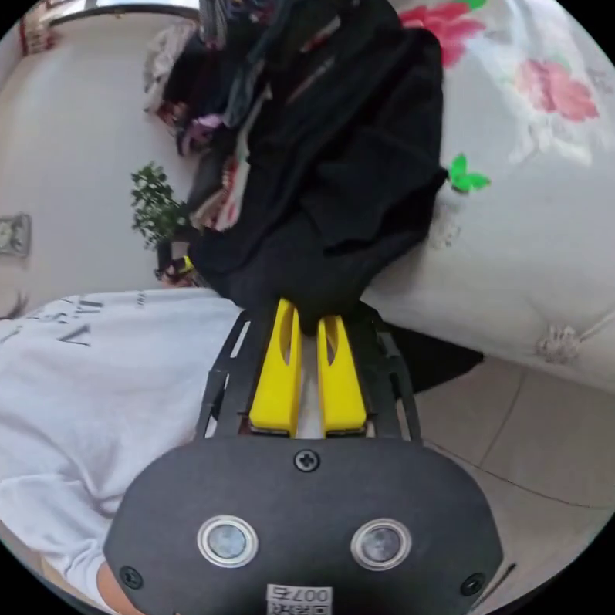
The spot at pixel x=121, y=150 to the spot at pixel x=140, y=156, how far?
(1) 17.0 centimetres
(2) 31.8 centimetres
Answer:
(1) 17.0 centimetres
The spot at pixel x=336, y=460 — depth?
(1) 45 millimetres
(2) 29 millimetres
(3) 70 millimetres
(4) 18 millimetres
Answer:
(1) 45 millimetres
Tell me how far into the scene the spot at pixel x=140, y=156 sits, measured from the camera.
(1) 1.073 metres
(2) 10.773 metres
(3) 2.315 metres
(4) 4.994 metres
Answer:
(1) 1.073 metres
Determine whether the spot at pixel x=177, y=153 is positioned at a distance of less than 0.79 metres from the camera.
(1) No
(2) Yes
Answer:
(1) No
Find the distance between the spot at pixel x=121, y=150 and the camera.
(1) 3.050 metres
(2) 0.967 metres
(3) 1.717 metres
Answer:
(2) 0.967 metres
